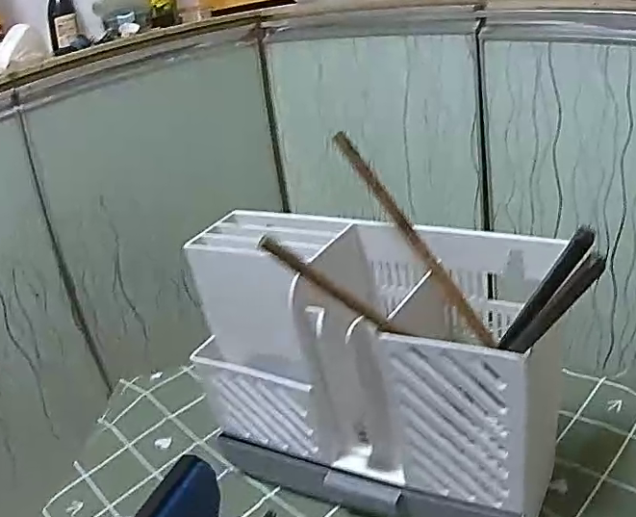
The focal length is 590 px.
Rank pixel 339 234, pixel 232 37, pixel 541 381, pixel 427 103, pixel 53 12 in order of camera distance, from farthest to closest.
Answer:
1. pixel 53 12
2. pixel 232 37
3. pixel 427 103
4. pixel 339 234
5. pixel 541 381

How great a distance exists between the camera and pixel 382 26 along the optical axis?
805 mm

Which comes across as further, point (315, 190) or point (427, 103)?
point (315, 190)

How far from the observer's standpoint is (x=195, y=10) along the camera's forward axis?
129.8 cm

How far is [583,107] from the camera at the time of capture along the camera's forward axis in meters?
0.62

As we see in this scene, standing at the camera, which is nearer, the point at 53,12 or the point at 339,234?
the point at 339,234

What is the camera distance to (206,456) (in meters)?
0.47

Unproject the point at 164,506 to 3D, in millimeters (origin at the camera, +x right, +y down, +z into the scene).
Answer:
(-28, 42, 94)

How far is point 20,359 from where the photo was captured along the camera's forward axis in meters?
0.84

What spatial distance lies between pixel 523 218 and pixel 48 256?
2.291 ft

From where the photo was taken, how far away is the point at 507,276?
335mm

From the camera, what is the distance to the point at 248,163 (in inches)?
42.31

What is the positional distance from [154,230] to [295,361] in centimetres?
66.8

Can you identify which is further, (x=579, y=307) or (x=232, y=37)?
(x=232, y=37)

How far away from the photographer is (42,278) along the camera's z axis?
2.784ft

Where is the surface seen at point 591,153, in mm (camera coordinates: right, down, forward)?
(316, -129, 638)

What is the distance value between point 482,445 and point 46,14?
4.540ft

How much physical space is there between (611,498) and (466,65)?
56.4 centimetres

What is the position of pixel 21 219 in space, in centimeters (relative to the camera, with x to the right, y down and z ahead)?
(-44.9, -6.4, 80.7)

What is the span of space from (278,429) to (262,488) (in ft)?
0.22

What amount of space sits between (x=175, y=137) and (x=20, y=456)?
58.3cm

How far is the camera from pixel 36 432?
0.87m

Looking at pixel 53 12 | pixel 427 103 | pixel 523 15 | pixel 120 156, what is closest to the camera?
pixel 523 15
